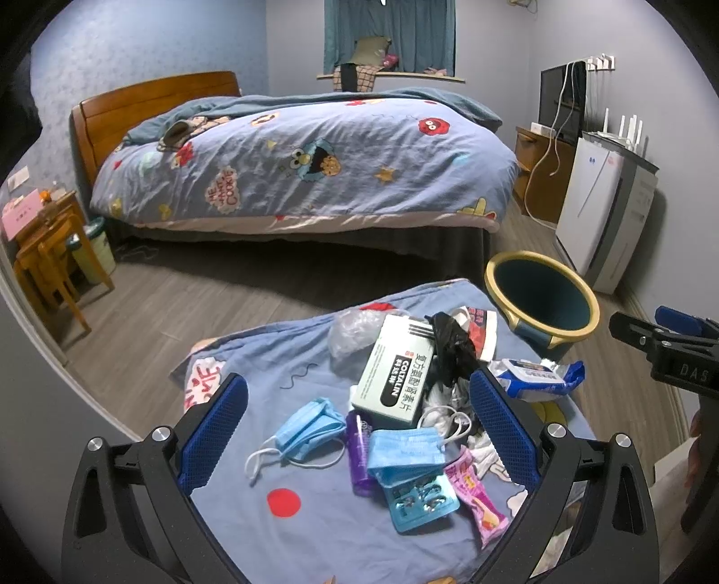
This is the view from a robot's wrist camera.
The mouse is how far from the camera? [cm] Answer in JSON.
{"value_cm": null}
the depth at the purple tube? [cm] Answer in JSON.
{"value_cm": 26.1}
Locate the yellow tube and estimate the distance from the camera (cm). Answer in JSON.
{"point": null, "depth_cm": null}
